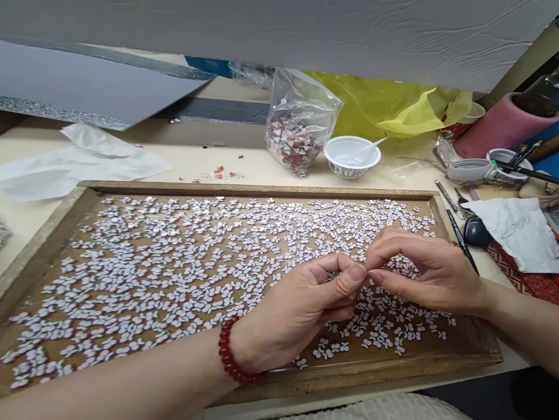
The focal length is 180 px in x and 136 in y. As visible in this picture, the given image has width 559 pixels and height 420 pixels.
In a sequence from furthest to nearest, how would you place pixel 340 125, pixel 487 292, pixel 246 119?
pixel 246 119, pixel 340 125, pixel 487 292

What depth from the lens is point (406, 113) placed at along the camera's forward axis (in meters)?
0.193

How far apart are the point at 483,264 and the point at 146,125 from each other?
606 mm

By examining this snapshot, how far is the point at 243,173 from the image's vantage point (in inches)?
12.90

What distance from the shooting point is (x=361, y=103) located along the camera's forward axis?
0.807 ft

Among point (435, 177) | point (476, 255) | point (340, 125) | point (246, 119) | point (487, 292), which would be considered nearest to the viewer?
point (487, 292)

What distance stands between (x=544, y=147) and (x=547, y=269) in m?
0.282

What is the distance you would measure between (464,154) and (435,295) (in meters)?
0.382

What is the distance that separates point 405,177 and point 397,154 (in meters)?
0.069

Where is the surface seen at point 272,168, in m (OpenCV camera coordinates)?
(-0.009, -0.089, 0.326)

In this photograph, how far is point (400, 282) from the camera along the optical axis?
122 mm

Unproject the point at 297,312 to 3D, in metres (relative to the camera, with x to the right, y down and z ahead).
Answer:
(0.013, 0.098, 0.138)

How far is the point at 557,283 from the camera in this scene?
132 mm

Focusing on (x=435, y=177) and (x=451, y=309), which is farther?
(x=435, y=177)

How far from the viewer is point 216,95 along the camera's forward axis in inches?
17.49

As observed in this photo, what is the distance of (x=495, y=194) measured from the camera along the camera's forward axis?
21.5 cm

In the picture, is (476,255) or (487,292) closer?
(487,292)

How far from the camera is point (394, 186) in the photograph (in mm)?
271

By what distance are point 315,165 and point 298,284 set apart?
0.245 meters

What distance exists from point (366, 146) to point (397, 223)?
6.55 inches

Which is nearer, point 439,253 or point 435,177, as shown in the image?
point 439,253

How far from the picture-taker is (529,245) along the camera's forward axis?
15.5cm

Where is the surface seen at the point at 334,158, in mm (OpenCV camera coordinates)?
(87, -112, 291)
